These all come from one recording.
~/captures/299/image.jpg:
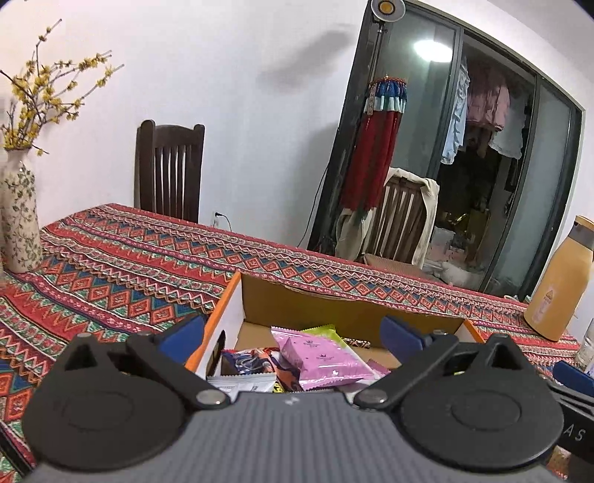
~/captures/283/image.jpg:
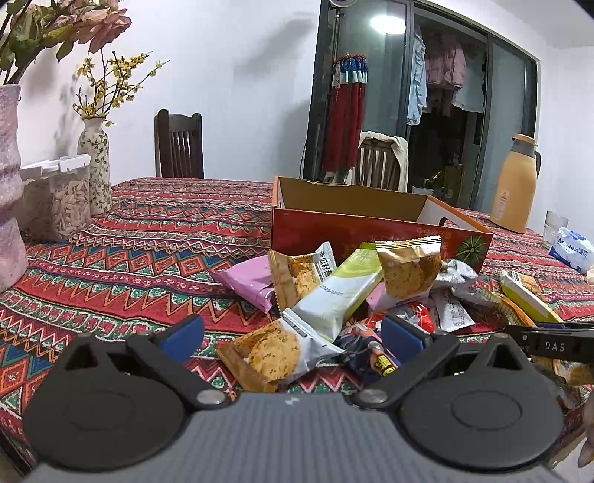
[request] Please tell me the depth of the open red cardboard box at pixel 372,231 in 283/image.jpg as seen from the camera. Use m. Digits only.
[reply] 0.328
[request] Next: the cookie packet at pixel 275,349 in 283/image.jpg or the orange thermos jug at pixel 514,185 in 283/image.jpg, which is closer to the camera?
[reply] cookie packet
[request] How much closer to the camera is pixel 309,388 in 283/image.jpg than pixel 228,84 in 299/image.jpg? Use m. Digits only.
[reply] 1.008
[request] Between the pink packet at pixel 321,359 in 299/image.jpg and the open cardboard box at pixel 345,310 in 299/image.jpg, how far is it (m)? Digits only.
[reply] 0.121
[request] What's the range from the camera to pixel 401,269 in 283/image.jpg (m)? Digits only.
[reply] 0.207
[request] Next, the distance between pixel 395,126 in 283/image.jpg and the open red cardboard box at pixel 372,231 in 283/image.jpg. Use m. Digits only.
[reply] 2.112
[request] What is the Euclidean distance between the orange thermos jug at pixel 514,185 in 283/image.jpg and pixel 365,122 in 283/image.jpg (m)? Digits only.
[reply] 1.642
